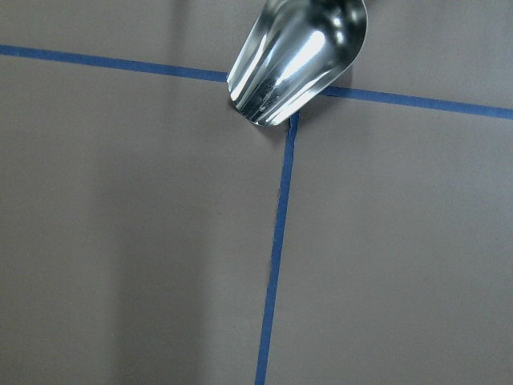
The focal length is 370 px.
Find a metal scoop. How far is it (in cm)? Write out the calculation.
Location: (301, 43)
Edges: (251, 31), (337, 77)
Apparent span = sqrt((337 - 251)**2 + (77 - 31)**2) = 98 px
True span ~ 9.1 cm
Distance = focal length * true span / apparent span = 370 * 9.1 / 98 = 34.4 cm
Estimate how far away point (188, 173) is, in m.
0.375
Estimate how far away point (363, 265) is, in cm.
37.6
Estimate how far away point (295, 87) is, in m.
0.351
